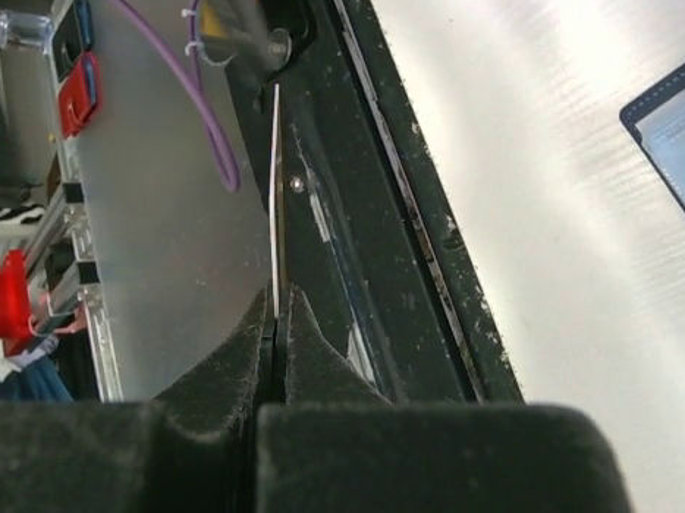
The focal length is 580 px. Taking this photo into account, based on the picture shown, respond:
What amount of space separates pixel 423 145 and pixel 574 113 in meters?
0.09

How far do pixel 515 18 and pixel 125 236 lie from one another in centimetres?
52.1

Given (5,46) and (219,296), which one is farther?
(5,46)

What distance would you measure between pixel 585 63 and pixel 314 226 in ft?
0.67

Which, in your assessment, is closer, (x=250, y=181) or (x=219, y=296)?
(x=250, y=181)

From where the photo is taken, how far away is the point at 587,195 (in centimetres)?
26.4

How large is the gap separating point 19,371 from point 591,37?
1082 mm

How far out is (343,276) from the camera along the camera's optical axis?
1.265ft

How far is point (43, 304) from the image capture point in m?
0.88

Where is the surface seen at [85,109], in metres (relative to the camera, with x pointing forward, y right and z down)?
(0.691, -0.322, -0.184)

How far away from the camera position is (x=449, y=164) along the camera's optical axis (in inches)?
12.54

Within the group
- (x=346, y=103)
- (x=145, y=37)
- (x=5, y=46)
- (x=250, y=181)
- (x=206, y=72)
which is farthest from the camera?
(x=5, y=46)

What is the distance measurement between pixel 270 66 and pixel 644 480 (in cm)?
34.3

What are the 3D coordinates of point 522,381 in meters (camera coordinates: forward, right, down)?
(0.296, 0.089, 0.062)

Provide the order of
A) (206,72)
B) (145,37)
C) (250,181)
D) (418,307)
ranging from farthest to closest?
(145,37) > (206,72) > (250,181) > (418,307)

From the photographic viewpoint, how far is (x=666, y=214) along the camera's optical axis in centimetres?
24.1

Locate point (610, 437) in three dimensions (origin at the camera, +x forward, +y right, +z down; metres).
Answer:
(0.267, 0.119, 0.080)

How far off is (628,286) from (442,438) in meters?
0.25

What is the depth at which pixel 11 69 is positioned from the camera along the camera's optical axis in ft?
6.79

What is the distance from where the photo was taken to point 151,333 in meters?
0.63

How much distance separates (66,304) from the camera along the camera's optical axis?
800 millimetres

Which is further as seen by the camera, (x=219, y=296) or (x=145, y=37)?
(x=145, y=37)

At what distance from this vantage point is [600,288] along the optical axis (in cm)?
26.4
